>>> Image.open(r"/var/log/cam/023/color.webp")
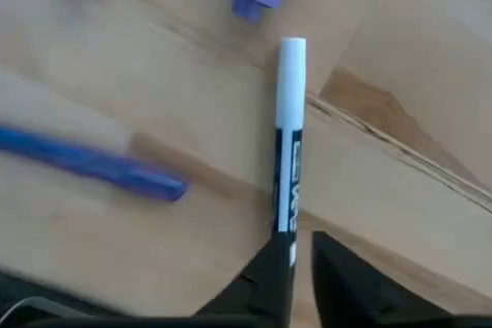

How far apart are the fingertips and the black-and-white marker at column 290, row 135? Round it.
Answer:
Around 0.04 meters
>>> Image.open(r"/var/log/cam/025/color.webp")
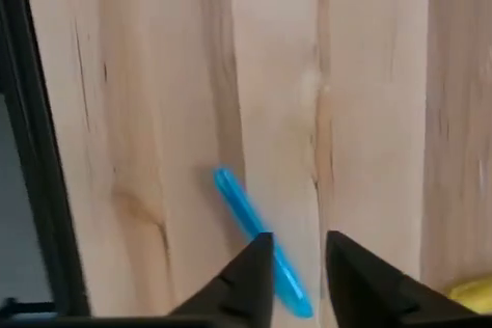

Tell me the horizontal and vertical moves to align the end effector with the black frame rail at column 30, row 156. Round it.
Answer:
Left 0.13 meters / up 0.01 meters
